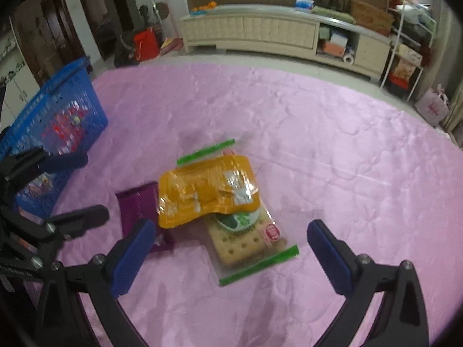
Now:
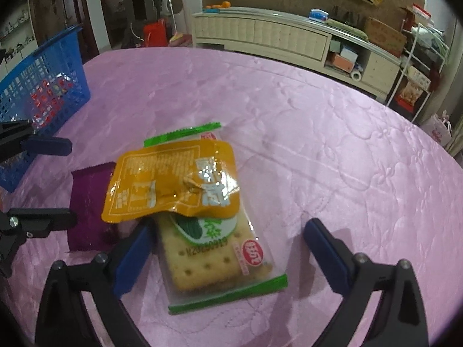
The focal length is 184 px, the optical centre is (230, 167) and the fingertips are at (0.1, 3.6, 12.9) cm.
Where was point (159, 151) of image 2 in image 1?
[193, 169]
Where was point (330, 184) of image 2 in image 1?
[324, 177]
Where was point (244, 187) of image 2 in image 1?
[260, 187]
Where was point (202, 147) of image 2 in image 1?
[226, 162]
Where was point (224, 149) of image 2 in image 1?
[243, 161]
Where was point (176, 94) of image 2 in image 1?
[191, 114]
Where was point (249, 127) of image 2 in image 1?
[257, 139]
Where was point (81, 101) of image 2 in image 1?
[100, 126]
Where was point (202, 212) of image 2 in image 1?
[235, 209]
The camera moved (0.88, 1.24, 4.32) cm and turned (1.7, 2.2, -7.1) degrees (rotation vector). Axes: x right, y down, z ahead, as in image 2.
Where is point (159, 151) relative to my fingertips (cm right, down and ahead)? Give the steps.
Same point in image 1: (193, 169)
Lens distortion: too large to triangulate
Depth by eye: about 11.5 cm
Right of the camera: about -4.7 cm
Down from the camera: about -1.1 cm
Offset = (right, down, depth) - fingertips = (-4.7, -1.1, 11.5) - (0.1, 3.6, 12.9) = (-4.8, -4.7, -1.4) cm
Would the fingertips close on that exact spot? no
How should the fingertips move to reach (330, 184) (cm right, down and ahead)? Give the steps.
Same point in image 1: (324, 177)
Lens distortion: significant, but it mostly cancels in the depth
Without the rotation = (324, 177) rotated by (-1.7, -2.2, 7.1) degrees = (313, 193)
Disparity in x = 313 - 330 = -17 px
Pixels from centre = 313 - 230 = 83 px
Depth = (focal length * move right - pixels from centre * move ahead) / disparity = (184 * 0.88 - 83 * 4.32) / (-17) = (161.92 - 358.56) / (-17) = -196.64 / (-17) = 11.6 cm
Right of the camera: about 7.1 cm
Down from the camera: about 1.1 cm
Offset = (right, down, depth) - fingertips = (7.1, 1.1, 11.6) - (0.1, 3.6, 12.9) = (7.0, -2.5, -1.3) cm
Would the fingertips close on that exact spot? no
